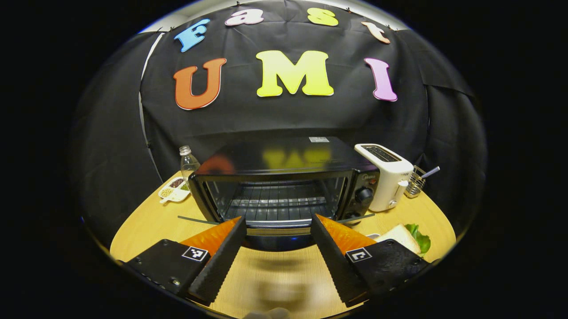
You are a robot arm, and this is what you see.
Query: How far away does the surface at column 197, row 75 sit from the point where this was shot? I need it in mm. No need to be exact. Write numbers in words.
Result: Four hundred eighty-four millimetres
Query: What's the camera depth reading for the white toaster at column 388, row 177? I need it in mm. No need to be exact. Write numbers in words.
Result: Two hundred fifty-nine millimetres
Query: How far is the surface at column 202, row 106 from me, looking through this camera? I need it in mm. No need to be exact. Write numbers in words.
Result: Five hundred fifty-one millimetres
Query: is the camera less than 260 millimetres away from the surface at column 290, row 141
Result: No
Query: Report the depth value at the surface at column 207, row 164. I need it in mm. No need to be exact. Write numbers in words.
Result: Two hundred forty millimetres
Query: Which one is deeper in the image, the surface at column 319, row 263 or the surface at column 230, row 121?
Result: The surface at column 230, row 121
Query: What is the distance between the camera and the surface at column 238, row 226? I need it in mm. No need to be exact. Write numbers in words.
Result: One hundred twenty-seven millimetres
